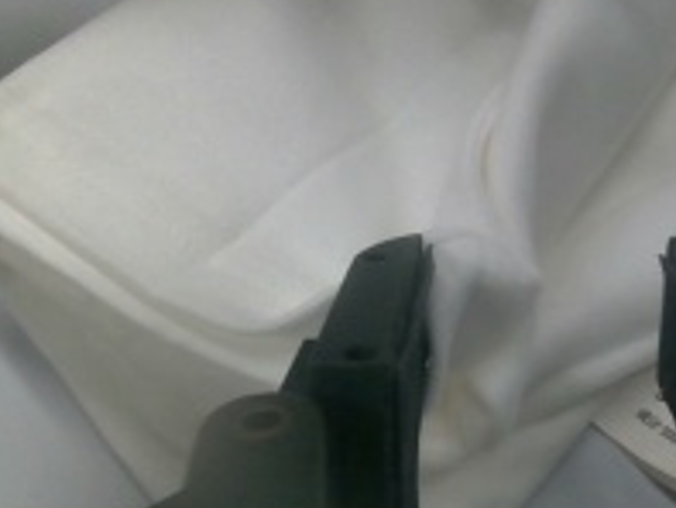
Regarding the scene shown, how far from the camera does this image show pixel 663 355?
9.4 centimetres

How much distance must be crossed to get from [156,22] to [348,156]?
61mm

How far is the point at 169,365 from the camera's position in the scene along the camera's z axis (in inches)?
5.51

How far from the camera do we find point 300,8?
17.7 cm

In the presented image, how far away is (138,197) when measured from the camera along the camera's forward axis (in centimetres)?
16.0

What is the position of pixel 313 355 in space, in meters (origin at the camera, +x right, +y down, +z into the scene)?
(-0.002, 0.010, 0.078)

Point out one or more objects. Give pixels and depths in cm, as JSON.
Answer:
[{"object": "small label", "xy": [646, 441], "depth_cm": 12.7}, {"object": "cloth", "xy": [320, 132], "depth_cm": 16.4}]

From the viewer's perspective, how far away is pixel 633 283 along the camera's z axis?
0.12 metres

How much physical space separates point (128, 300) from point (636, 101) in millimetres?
105

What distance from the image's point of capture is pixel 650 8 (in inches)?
5.71

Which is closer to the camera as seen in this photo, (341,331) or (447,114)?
(341,331)

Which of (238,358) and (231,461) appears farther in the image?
(238,358)

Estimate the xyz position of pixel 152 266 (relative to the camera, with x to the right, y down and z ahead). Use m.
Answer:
(-0.033, 0.002, 0.146)

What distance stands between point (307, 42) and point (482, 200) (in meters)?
0.07

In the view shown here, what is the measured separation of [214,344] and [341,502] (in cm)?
6.1

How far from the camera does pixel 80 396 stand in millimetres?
169

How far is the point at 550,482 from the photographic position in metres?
0.13

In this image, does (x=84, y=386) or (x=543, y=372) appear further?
(x=84, y=386)
